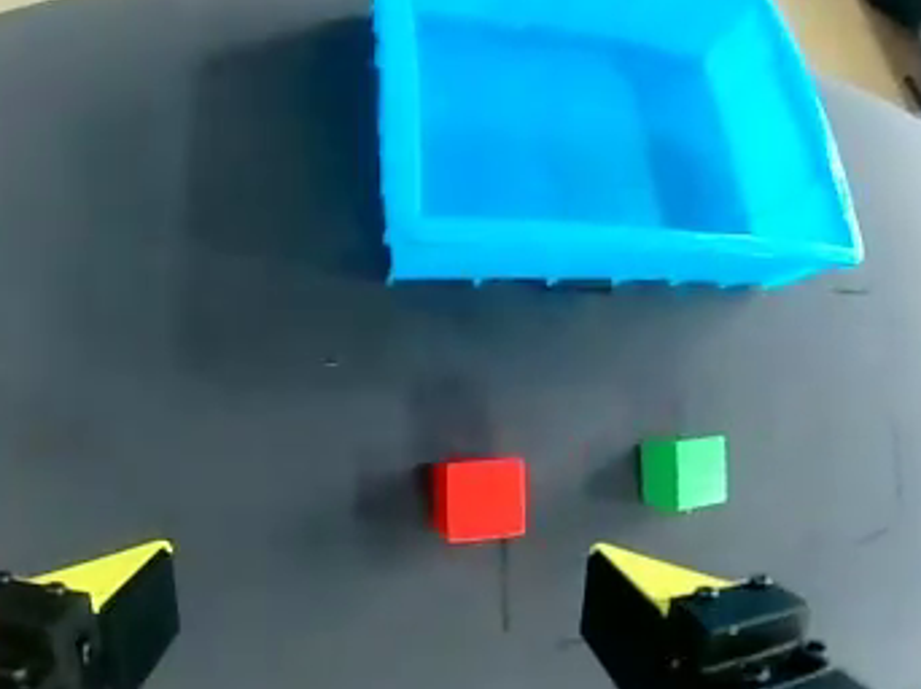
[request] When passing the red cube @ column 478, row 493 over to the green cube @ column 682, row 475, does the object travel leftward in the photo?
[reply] no
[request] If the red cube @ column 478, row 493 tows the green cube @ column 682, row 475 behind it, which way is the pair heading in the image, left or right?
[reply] left
